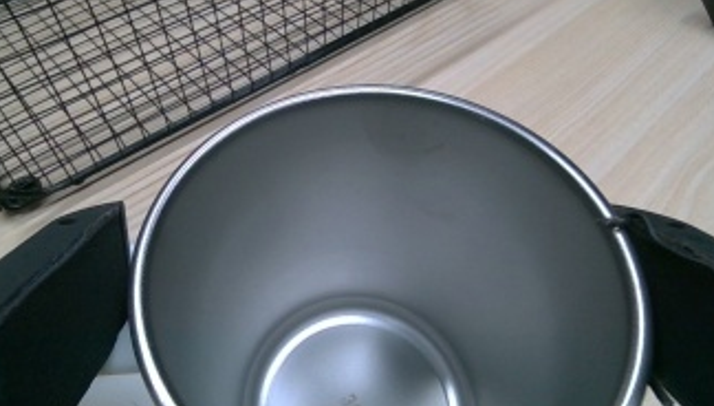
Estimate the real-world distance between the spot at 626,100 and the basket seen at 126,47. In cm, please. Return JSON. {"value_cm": 29.6}
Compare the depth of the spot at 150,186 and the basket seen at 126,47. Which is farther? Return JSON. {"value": "basket seen at 126,47"}
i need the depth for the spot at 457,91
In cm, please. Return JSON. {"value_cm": 27.4}
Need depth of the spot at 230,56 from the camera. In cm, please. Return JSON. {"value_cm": 28.6}
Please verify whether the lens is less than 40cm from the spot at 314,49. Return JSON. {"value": true}
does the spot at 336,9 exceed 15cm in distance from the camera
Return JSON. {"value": true}
